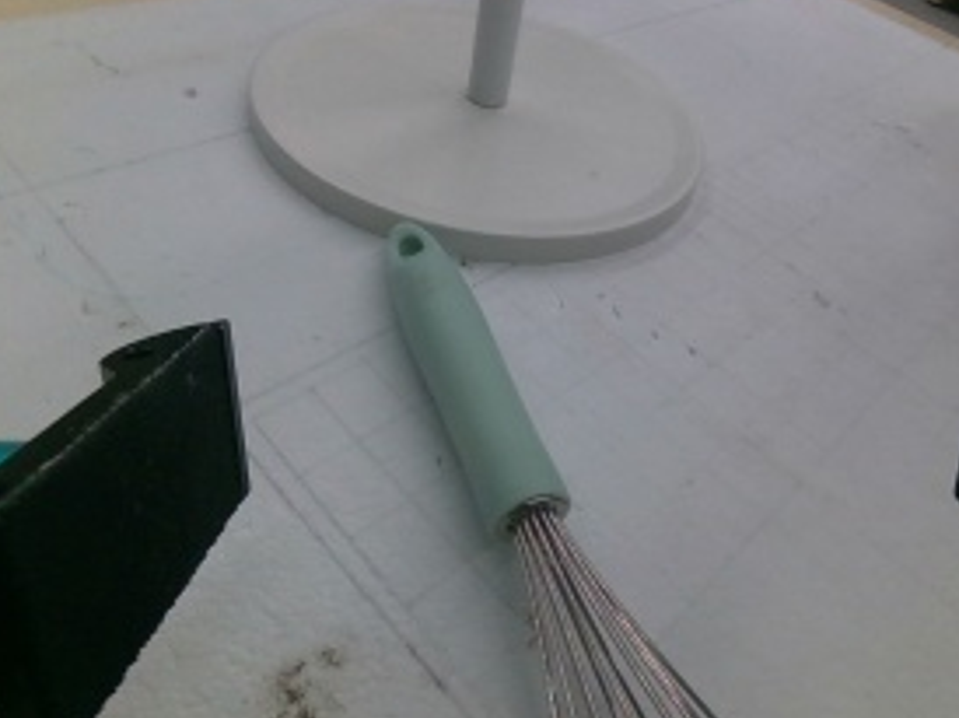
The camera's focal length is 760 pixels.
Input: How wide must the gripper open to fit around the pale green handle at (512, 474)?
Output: 2.2 cm
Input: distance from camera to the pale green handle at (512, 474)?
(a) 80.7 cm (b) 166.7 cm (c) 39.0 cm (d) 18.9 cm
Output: (d)
